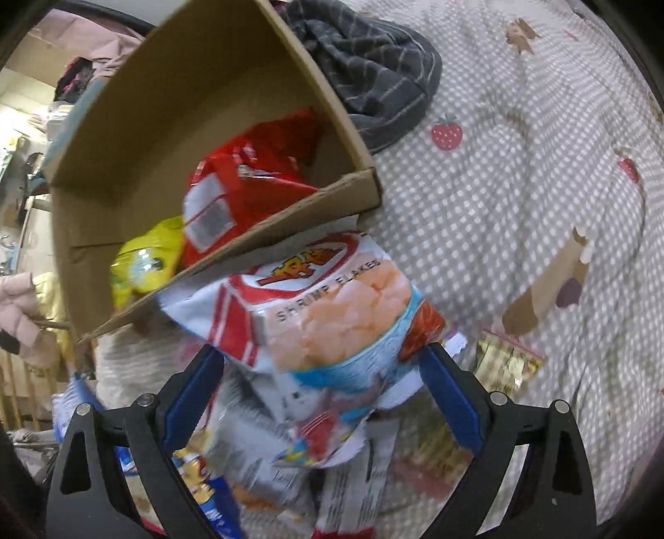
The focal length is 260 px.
[request] Would you say point (x=462, y=207) is behind point (x=296, y=212), depth-wise, from the camera's view?
[reply] yes
[request] How much distance separates the camera from point (x=495, y=142)? I need it in inches.
[reply] 4.6 in
[request] Which one's further back, point (x=187, y=115) or point (x=316, y=426)?
[reply] point (x=187, y=115)
[request] Work out how far point (x=336, y=381) is from the camera's viewpoint. I need it in inches.
[reply] 3.4 in
